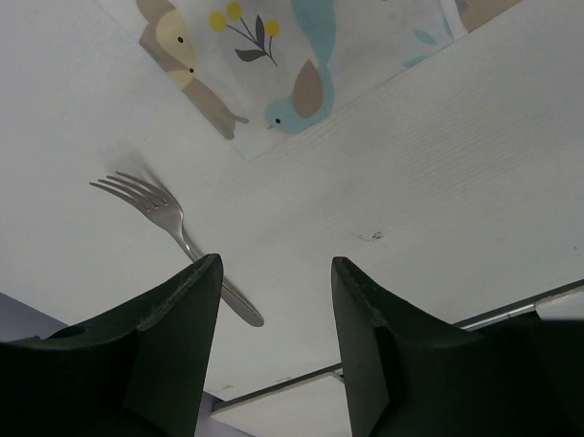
Find the distance between the surface at (247, 13) and the surface at (509, 30). [centimeters]
Answer:
11.9 centimetres.
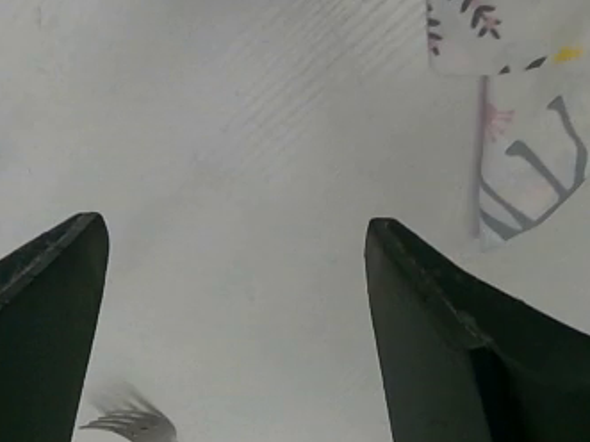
Find the distance between the surface at (268, 177) and the surface at (485, 419). [centimeters]
Answer:
22.7 centimetres.
